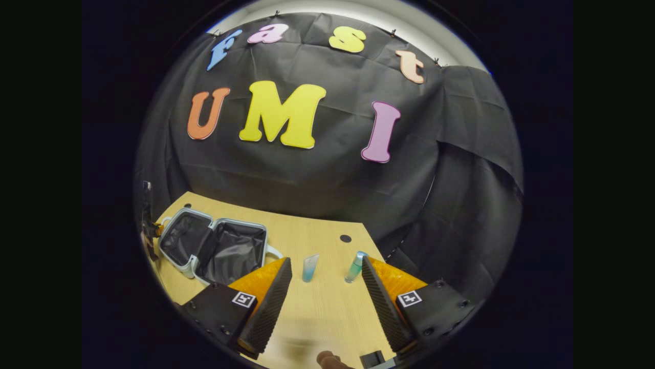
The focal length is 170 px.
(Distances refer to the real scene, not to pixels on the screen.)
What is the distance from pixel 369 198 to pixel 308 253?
462 millimetres

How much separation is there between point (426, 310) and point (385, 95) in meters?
0.899

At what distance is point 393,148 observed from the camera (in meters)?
0.767

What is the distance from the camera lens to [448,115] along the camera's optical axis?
2.338 feet

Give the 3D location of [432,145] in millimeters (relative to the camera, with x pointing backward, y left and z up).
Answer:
(-799, -632, 360)

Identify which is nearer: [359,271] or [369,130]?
[359,271]

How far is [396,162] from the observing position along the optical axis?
0.807 metres

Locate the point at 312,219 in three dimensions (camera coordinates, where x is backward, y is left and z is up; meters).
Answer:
(-0.885, 0.064, -0.117)

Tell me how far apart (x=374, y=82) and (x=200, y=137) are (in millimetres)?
941

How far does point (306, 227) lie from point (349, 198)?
0.277 meters

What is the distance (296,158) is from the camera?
741mm

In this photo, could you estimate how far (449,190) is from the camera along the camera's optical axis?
794 millimetres

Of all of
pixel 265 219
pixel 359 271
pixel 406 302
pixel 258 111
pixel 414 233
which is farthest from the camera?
pixel 414 233

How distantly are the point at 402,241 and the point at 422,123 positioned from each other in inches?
34.61

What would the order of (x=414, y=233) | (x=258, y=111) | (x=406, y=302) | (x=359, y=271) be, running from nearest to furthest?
(x=406, y=302) → (x=359, y=271) → (x=258, y=111) → (x=414, y=233)

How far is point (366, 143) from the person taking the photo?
0.729 meters

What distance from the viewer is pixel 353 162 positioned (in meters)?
0.766

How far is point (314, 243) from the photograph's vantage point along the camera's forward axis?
0.697m

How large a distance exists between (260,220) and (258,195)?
149 mm

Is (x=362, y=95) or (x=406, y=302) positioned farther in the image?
(x=362, y=95)

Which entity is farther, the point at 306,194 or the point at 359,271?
the point at 306,194

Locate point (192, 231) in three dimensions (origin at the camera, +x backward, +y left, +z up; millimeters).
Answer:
(-470, 494, -133)

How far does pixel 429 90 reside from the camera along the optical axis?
0.634m
